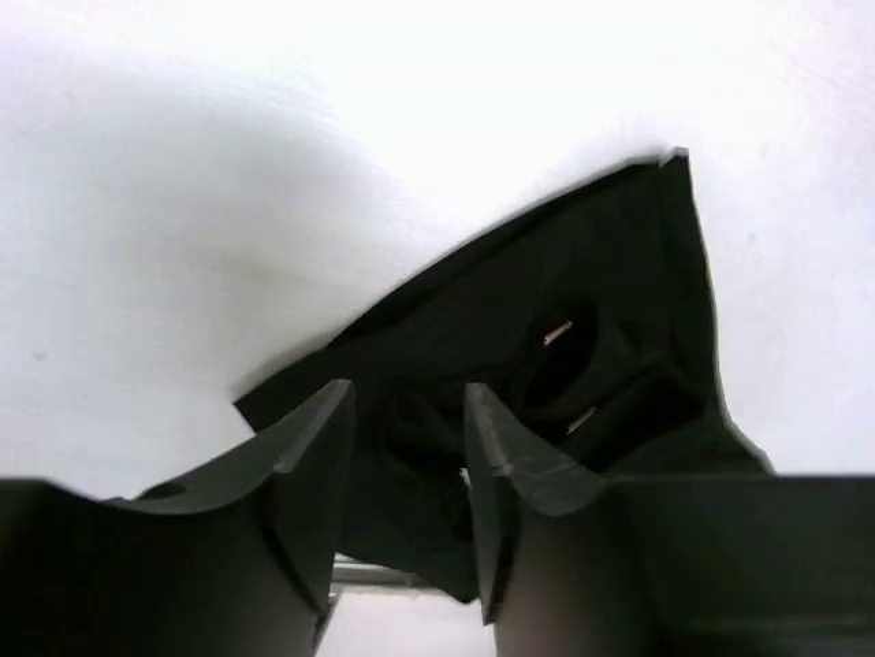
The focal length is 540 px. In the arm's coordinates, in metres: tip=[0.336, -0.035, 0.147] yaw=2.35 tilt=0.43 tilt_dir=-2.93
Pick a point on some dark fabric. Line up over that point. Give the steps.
Dark fabric: pixel (603, 263)
Going straight down, the gripper lands at: (351, 230)
Error right in the picture ~ 0.132 m
Error up in the picture ~ -0.024 m
Picture right, in the arm's axes = (cos(yaw), sin(yaw)) = (cos(2.35), sin(2.35)) = (-0.703, 0.711)
Picture up, in the arm's axes = (-sin(yaw), cos(yaw)) = (-0.711, -0.703)
Move = error right * picture right + error up * picture up = 0.132 * (-0.703, 0.711) + (-0.024) * (-0.711, -0.703) = (-0.076, 0.111) m
New position = tip + move = (0.336, -0.035) + (-0.076, 0.111) = (0.260, 0.076) m
Distance to move = sqrt((-0.076)**2 + 0.111**2) = 0.135 m
Already lined up (within 0.02 m)? 0.135 >= 0.02, so no
